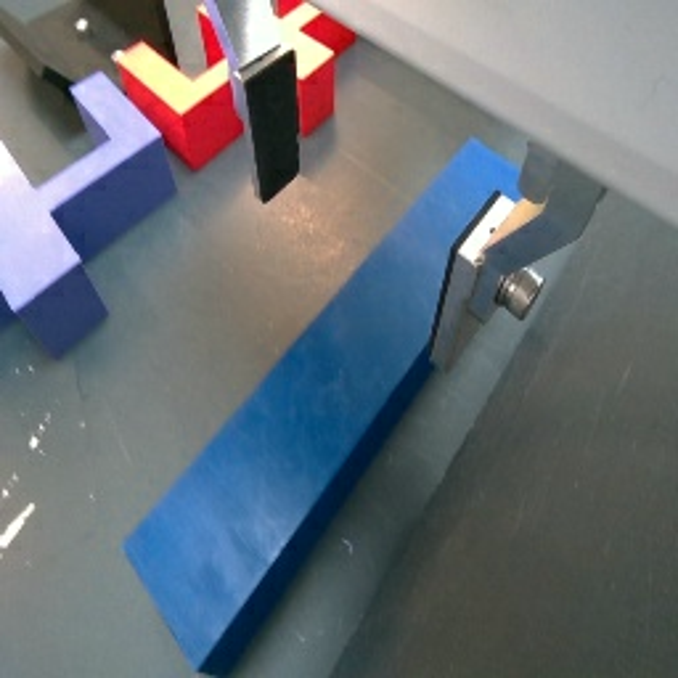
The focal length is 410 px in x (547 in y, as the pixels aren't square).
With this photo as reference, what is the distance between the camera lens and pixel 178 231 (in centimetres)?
22.9

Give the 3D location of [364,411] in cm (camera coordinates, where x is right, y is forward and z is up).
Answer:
(1.1, 14.2, -1.9)

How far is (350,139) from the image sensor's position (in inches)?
10.34

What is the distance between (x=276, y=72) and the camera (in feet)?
0.443

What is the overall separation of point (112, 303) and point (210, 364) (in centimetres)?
6.1

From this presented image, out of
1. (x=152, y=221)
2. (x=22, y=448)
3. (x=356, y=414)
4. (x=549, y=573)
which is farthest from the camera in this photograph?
(x=152, y=221)

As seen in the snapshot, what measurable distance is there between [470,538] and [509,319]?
0.326 feet

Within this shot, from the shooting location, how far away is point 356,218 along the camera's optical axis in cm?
23.3

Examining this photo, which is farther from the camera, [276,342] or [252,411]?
[276,342]

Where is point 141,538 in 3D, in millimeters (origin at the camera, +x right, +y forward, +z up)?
(-57, 124, -46)

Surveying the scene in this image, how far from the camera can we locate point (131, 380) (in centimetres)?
18.9

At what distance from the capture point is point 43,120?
0.274 meters

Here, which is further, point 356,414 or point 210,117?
point 210,117

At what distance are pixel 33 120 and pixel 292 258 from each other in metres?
0.203

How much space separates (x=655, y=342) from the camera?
0.447ft

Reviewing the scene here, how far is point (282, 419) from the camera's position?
0.141m

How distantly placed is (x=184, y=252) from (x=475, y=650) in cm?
19.0

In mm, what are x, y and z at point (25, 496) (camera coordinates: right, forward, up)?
(-125, 166, -48)

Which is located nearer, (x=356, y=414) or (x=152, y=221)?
(x=356, y=414)

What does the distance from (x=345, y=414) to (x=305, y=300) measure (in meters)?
0.077

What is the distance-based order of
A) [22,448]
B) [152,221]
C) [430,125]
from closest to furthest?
[22,448]
[152,221]
[430,125]

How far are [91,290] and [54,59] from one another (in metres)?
0.161

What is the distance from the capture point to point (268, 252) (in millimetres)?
222
